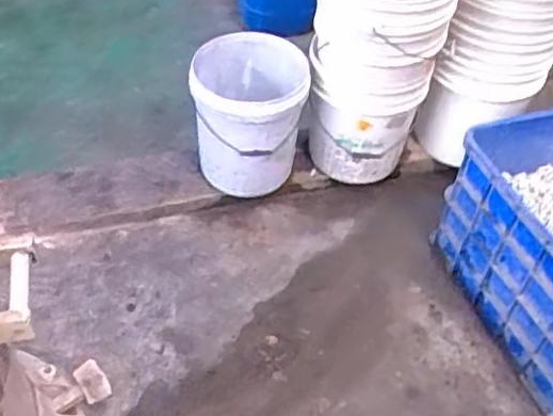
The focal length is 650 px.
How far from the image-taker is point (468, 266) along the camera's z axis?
166.8cm

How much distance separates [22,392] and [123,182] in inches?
28.24

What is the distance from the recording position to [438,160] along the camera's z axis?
1.99 m

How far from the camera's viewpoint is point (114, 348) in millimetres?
1519

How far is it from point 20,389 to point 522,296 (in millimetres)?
1093

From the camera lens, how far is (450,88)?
180.0cm

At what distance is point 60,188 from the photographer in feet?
5.93

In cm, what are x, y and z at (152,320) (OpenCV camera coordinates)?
(-30.4, 27.6, 157.7)

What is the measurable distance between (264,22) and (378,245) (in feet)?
4.05

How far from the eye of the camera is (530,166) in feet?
5.91

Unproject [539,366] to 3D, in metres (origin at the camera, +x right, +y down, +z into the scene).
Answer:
(0.579, 0.349, 1.489)

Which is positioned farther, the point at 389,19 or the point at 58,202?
the point at 58,202

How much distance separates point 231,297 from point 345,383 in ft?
1.19

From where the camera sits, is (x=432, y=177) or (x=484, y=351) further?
(x=432, y=177)

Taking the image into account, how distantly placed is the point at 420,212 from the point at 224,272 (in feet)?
1.92

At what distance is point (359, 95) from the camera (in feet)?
5.34

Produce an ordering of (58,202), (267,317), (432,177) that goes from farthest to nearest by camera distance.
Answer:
(432,177) → (58,202) → (267,317)

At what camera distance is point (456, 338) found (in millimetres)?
1623

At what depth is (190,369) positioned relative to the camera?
1.49 meters

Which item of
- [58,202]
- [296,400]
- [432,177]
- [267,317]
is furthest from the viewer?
[432,177]

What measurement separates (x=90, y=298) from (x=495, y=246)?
0.99m

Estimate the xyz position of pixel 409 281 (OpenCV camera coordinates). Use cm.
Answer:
(35.0, 19.2, 174.8)

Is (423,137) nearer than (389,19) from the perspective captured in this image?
No
